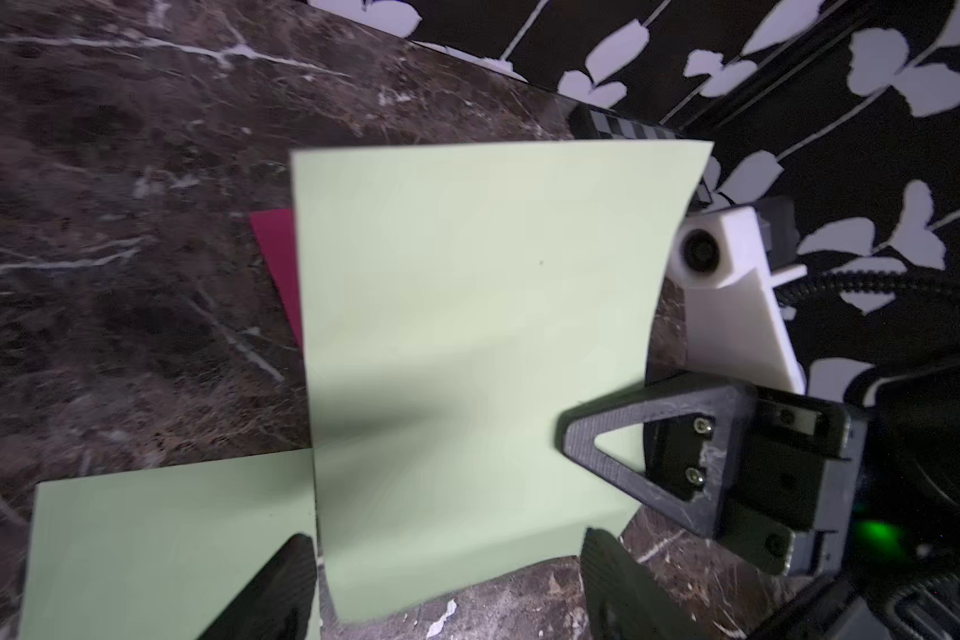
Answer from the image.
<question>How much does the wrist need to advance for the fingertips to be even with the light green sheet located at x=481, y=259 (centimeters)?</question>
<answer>Approximately 5.5 centimeters</answer>
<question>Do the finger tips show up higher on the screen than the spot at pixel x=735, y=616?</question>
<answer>Yes</answer>
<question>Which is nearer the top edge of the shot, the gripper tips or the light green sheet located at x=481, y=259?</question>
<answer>The light green sheet located at x=481, y=259</answer>
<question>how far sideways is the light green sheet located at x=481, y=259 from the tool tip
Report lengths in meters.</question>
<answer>Right 0.012 meters</answer>
